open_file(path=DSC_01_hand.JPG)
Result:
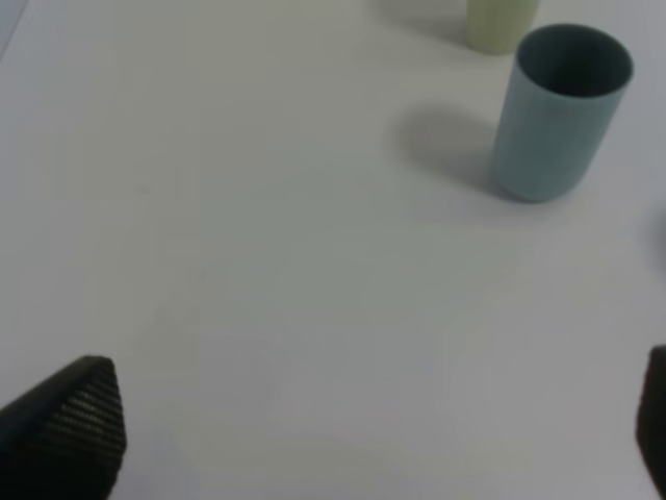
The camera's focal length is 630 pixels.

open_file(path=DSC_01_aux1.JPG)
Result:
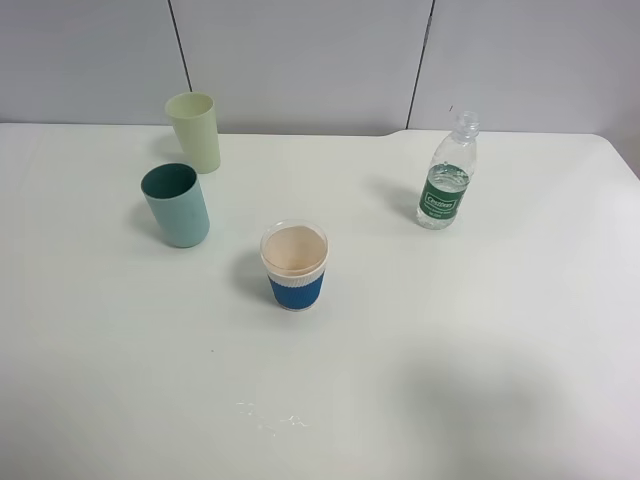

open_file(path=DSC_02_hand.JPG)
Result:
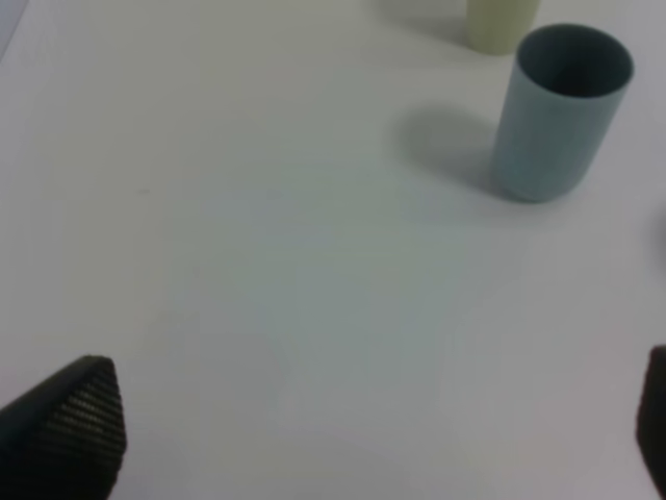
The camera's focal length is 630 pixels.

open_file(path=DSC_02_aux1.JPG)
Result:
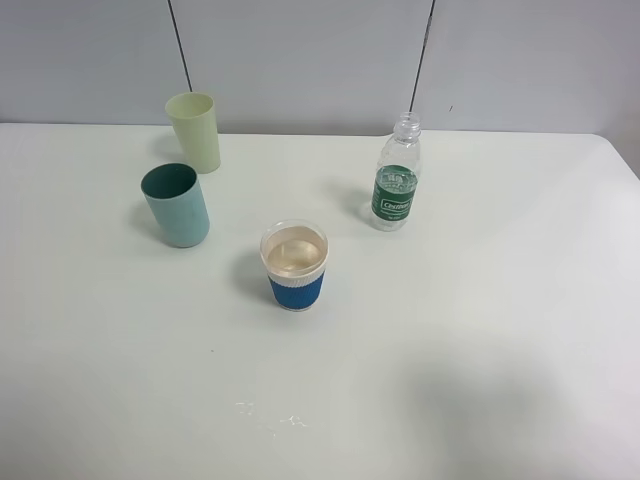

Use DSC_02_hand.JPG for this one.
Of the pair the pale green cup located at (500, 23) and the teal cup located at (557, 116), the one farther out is the pale green cup.
